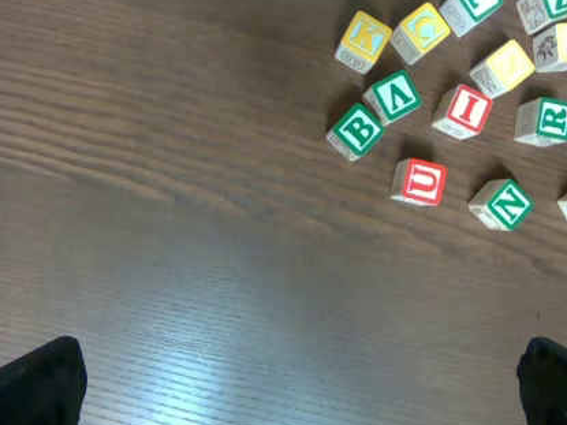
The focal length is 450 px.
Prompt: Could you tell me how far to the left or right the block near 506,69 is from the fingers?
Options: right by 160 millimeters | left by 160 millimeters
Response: right by 160 millimeters

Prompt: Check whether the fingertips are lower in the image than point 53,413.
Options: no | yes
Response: no

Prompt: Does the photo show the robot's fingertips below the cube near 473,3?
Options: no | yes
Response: yes

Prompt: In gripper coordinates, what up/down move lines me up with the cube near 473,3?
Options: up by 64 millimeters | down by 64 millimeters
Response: up by 64 millimeters

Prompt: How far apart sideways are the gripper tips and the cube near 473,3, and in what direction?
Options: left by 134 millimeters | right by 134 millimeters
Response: right by 134 millimeters

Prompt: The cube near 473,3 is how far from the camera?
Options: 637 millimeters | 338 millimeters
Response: 338 millimeters

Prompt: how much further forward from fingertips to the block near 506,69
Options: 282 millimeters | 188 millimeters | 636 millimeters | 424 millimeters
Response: 282 millimeters

